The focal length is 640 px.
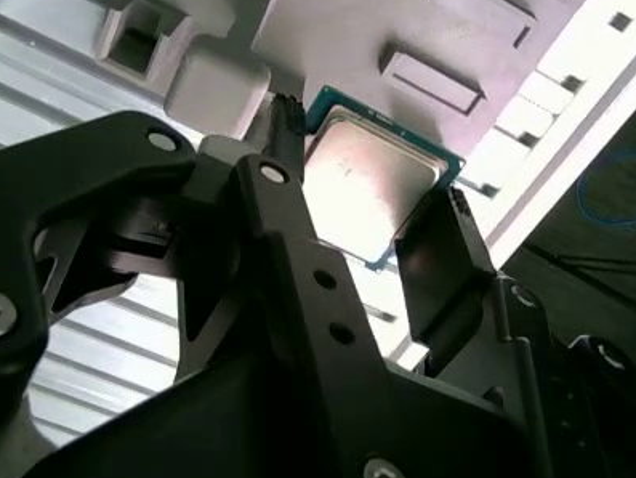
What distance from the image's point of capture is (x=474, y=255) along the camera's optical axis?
13.0cm

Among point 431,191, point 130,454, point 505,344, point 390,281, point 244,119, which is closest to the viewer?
point 130,454

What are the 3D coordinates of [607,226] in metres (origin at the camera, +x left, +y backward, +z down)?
(-0.647, -1.411, -0.027)

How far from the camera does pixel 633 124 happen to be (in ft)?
4.17

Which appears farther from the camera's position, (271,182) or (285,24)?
(285,24)

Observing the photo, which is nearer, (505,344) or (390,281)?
(505,344)

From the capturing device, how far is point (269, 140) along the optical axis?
0.430 feet

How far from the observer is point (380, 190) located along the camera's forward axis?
0.481ft

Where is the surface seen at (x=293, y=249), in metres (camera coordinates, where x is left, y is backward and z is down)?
(0.003, -0.091, 0.001)

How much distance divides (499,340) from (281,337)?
0.04 meters

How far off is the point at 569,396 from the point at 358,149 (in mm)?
70

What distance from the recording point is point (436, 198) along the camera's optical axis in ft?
0.49

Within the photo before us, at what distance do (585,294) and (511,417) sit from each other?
1536 millimetres

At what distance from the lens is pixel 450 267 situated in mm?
134

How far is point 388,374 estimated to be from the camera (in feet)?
0.26

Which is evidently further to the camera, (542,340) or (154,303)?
(154,303)

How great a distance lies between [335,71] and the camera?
1.137 ft

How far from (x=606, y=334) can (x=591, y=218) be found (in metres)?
0.35

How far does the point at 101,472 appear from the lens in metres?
0.06

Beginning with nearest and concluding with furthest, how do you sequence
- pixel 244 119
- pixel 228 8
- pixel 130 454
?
pixel 130 454 < pixel 244 119 < pixel 228 8

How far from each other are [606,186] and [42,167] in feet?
4.70

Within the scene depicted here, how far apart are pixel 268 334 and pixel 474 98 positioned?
0.29m

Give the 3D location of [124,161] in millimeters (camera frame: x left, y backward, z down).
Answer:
(30, -97, -12)
